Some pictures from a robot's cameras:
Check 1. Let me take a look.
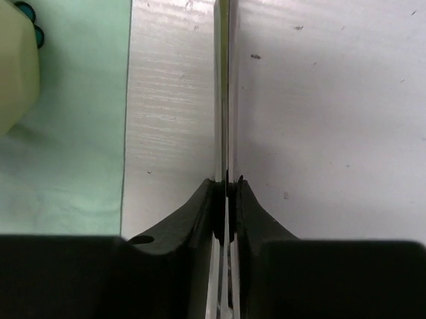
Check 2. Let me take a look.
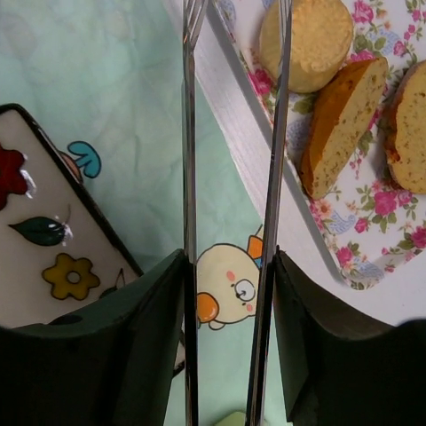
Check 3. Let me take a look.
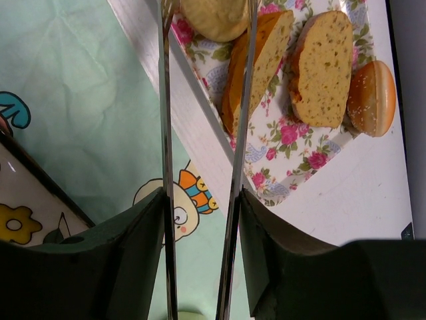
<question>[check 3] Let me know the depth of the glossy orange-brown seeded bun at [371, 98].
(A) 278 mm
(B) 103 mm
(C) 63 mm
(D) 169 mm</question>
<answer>(A)</answer>
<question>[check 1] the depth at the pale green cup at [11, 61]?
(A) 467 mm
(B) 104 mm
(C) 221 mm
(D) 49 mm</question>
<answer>(B)</answer>
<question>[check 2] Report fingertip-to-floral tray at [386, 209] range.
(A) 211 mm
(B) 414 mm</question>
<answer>(A)</answer>
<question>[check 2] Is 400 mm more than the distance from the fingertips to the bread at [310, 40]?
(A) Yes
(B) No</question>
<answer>(A)</answer>
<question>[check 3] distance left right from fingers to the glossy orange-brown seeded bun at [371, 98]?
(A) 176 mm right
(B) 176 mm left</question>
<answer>(A)</answer>
